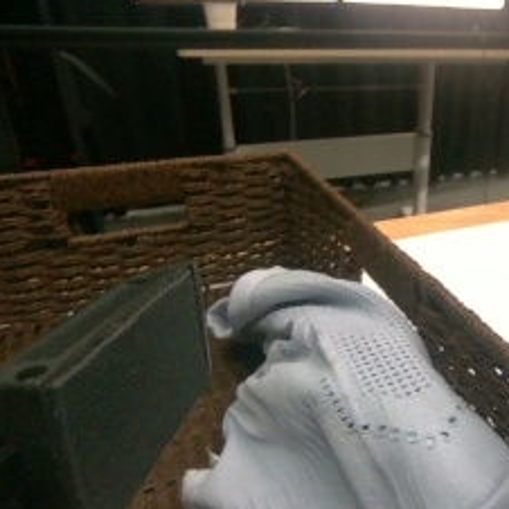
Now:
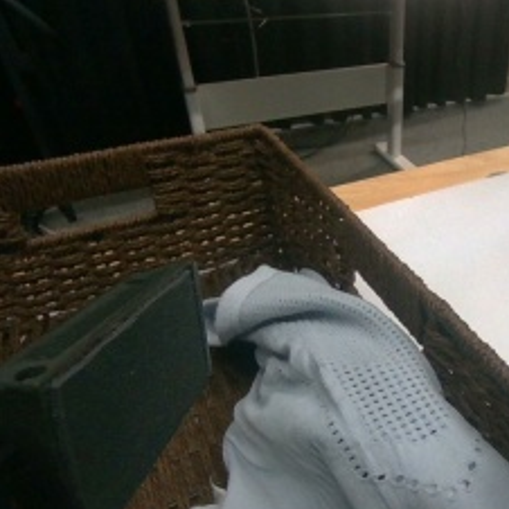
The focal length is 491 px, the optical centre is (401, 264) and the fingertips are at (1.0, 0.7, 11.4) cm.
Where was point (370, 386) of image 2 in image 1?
[363, 350]
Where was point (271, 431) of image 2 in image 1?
[268, 394]
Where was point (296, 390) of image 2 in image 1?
[295, 360]
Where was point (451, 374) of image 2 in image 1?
[441, 352]
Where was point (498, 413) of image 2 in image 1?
[481, 377]
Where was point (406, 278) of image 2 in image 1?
[404, 262]
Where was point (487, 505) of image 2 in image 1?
[464, 454]
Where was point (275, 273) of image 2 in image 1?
[287, 269]
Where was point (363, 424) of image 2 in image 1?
[353, 381]
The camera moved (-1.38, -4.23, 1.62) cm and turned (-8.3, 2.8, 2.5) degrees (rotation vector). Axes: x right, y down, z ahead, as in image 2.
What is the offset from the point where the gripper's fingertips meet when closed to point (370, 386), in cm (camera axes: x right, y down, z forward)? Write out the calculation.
Match in image 1: (363, 350)
Lens distortion: small
Without the rotation = (363, 350) rotated by (8.3, -2.8, -2.5) degrees = (342, 280)
Disparity in y = 280 - 386 = -106 px
Pixels from centre = 280 - 264 = 16 px
Depth = (focal length × move down - pixels from centre × move ahead) / disparity = (491 × (-4.23) - 16 × 1.62) / (-106) = (-2076.93 - 25.92) / (-106) = -2102.85 / (-106) = 19.8 cm
Right of the camera = (x - centre x) × depth / focal length = (370 - 401) × 19.8 / 491 = -1.3 cm
Down from the camera = (y - centre y) × depth / focal length = (386 - 264) × 19.8 / 491 = 4.9 cm
From the fingertips = (right, down, depth) - fingertips = (-1.3, 4.9, 19.8) - (1.0, 0.7, 11.4) = (-2.3, 4.2, 8.4) cm
Would closing now pinch that exact spot? no
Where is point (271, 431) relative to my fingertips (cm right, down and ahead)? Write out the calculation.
Match in image 1: (268, 394)
Lens distortion: small
Without the rotation = (268, 394) rotated by (8.3, -2.8, -2.5) degrees = (250, 328)
Disparity in y = 328 - 431 = -103 px
Pixels from centre = 328 - 264 = 64 px
Depth = (focal length × move down - pixels from centre × move ahead) / disparity = (491 × (-4.23) - 64 × 1.62) / (-103) = (-2076.93 - 103.68) / (-103) = -2180.61 / (-103) = 21.2 cm
Right of the camera = (x - centre x) × depth / focal length = (271 - 401) × 21.2 / 491 = -5.6 cm
Down from the camera = (y - centre y) × depth / focal length = (431 - 264) × 21.2 / 491 = 7.2 cm
From the fingertips = (right, down, depth) - fingertips = (-5.6, 7.2, 21.2) - (1.0, 0.7, 11.4) = (-6.6, 6.5, 9.8) cm
Would closing now pinch that exact spot? no
